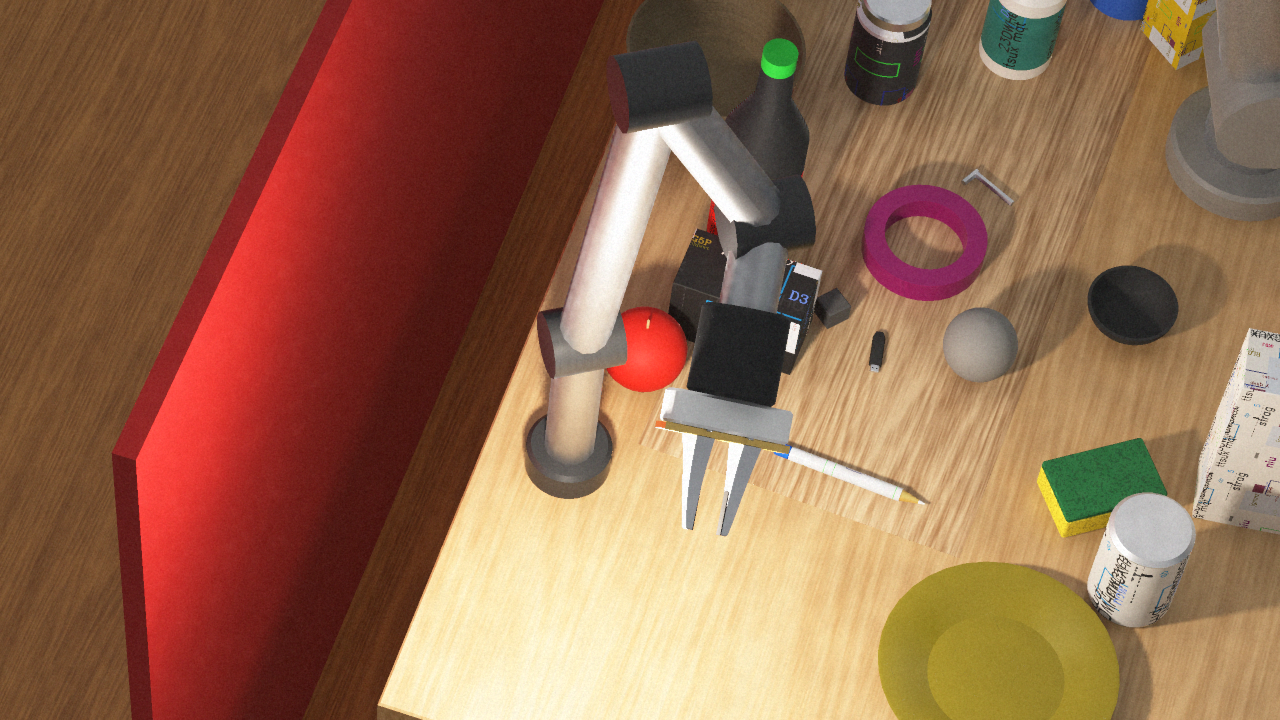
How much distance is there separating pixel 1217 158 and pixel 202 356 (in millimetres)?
1007

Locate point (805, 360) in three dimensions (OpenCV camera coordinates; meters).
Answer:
(0.148, 0.000, 3.340)

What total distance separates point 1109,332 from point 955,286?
14.5 cm

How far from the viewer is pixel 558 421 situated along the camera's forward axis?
10.397ft

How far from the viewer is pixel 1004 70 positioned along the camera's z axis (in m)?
3.525

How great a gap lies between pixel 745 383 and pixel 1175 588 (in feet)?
1.925

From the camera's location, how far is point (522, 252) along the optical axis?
436.8 centimetres

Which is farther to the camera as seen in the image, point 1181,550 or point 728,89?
point 728,89

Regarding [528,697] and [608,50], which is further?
[608,50]

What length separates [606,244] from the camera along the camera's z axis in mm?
2869

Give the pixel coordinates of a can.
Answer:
(1141, 559)

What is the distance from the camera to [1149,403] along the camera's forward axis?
3343 millimetres

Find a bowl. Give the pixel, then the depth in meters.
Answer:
[1132, 305], 3.396 meters

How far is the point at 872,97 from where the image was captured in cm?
348.9

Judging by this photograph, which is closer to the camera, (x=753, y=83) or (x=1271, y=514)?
(x=1271, y=514)

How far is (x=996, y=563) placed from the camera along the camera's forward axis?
3.216 metres

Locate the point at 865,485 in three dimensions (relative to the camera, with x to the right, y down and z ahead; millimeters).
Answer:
(197, 110, 3262)

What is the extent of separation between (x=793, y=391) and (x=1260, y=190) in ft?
1.598

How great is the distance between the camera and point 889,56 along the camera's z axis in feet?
11.268
